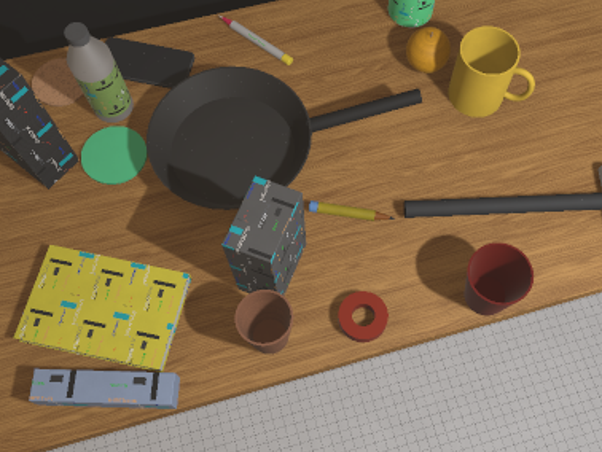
Which is further into the scene, the surface at (179, 56) or the book at (104, 307)? Answer in JSON. -> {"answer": "surface at (179, 56)"}
I need to know: is the hammer at (537, 204) over 160 cm from the camera? Answer in JSON. -> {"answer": false}
Of the surface at (384, 217) and the box at (266, 237), which is a longer way from the camera? Answer in JSON. -> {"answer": "surface at (384, 217)"}
distance the surface at (179, 56) and the box at (266, 237)
Give it in centimetres. Answer in JSON. -> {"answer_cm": 44.2}
Looking at this photo, what's the depth of the surface at (99, 167)? Give it in centimetres. Answer in JSON. -> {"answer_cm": 106.7}
How far is the book at (104, 307) located from the hammer at (537, 204)? Give it in centimetres. Answer in JSON. -> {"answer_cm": 62.7}
